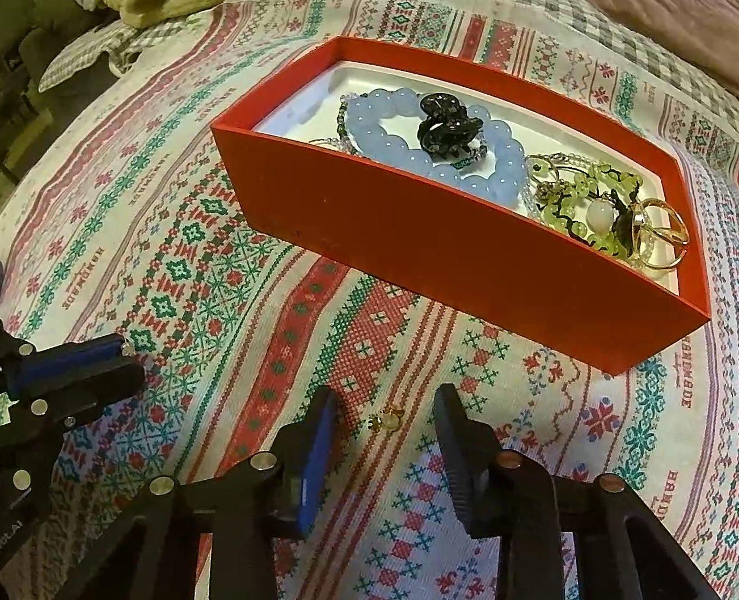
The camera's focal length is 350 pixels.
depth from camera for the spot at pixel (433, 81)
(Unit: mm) I'd estimate 139 mm.
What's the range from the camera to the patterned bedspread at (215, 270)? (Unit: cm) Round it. Estimated at 14 cm.
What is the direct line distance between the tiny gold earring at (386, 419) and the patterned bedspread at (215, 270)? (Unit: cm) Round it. Looks like 9 cm.
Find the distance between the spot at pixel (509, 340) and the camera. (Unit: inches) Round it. Its depth is about 5 in.
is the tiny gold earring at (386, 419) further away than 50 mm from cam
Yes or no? Yes.
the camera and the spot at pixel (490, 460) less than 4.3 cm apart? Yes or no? No.
